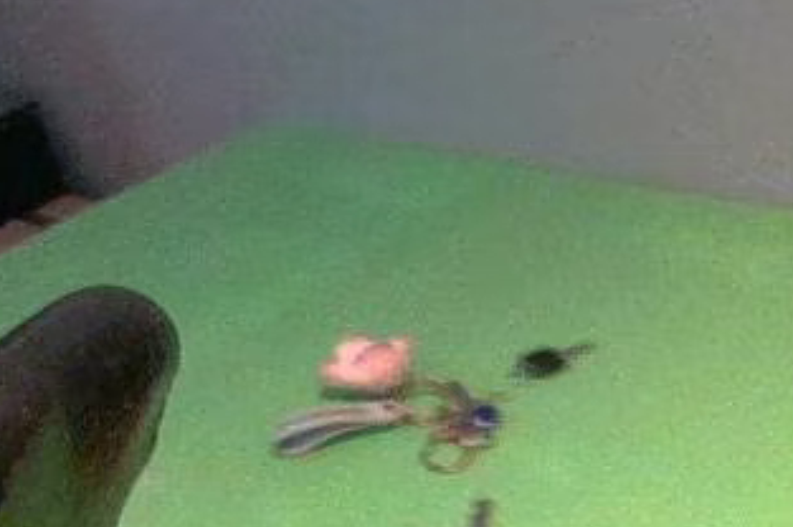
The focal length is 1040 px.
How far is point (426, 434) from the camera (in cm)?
47.2
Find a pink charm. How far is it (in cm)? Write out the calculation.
Position in the image: (368, 366)
Edges: (323, 366), (409, 366)
Apparent span = 409 - 323 = 86 px
Actual span ≈ 4.1 cm
Depth = focal length * actual span / apparent span = 1040 * 4.1 / 86 = 49.6 cm
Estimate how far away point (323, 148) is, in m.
0.80
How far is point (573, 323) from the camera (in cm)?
53.3
